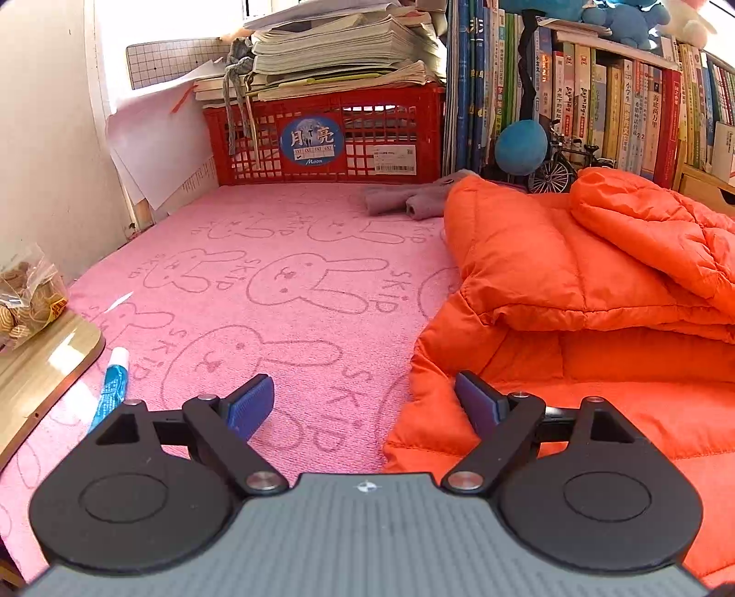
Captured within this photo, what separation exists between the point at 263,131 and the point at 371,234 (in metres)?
0.301

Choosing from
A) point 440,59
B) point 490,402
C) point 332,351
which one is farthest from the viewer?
point 440,59

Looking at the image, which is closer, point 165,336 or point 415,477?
point 415,477

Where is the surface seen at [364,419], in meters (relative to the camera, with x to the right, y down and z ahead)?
(-0.001, 0.058, 0.157)

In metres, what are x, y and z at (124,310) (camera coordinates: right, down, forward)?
(-0.211, 0.011, 0.245)

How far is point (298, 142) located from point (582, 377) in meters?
0.474

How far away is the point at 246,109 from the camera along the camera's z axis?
43.3 cm

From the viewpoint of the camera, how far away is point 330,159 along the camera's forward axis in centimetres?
47.3

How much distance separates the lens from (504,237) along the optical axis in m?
0.185

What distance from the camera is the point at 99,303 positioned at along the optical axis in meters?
0.258

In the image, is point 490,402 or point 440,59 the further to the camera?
point 440,59

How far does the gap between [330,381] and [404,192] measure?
0.246 metres

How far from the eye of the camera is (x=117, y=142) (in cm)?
33.6

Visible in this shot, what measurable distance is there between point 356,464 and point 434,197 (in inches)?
11.51

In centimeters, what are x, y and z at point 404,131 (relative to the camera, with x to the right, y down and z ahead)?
(4.9, -22.2, 41.8)

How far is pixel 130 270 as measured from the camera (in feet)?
1.004

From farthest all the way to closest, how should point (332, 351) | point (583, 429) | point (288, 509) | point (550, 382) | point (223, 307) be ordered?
point (223, 307) > point (332, 351) > point (550, 382) > point (583, 429) > point (288, 509)

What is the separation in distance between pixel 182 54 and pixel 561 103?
59.6cm

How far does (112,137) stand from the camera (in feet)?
1.068

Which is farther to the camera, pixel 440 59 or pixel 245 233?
pixel 440 59

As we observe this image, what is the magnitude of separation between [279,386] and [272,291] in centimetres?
9.6

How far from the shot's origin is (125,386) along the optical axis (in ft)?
0.559

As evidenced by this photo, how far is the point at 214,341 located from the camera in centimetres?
20.9
